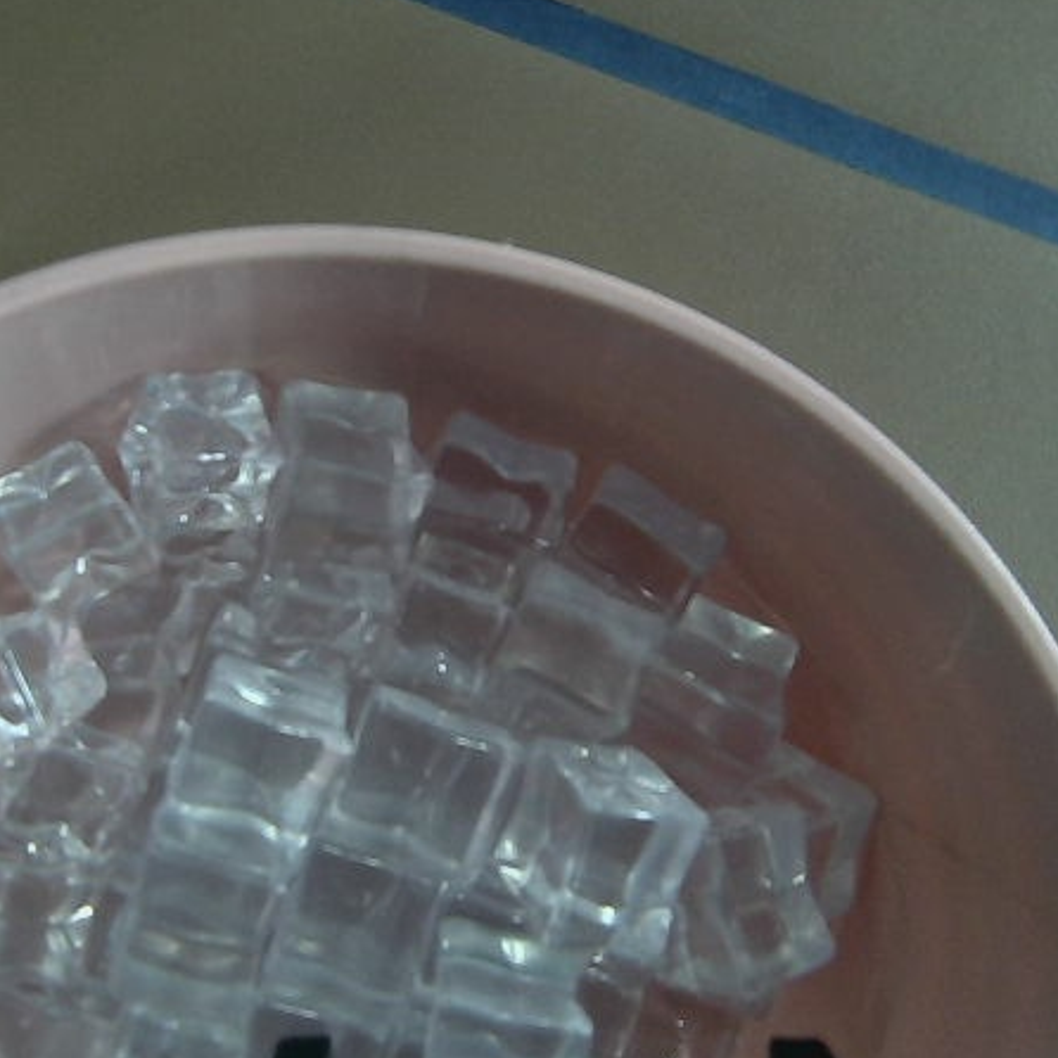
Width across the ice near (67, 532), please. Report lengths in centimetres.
2.0
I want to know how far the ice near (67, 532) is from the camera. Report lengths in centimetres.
17.0
